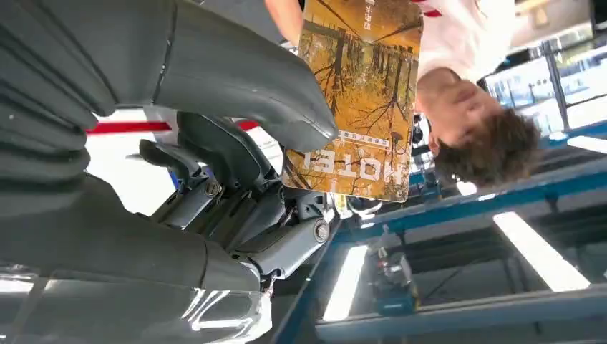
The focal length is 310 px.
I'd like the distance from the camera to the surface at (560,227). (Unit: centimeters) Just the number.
302.6
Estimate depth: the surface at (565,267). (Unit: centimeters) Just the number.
215.4
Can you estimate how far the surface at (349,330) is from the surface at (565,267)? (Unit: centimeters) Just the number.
159.3
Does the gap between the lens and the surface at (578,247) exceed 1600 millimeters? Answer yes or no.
Yes
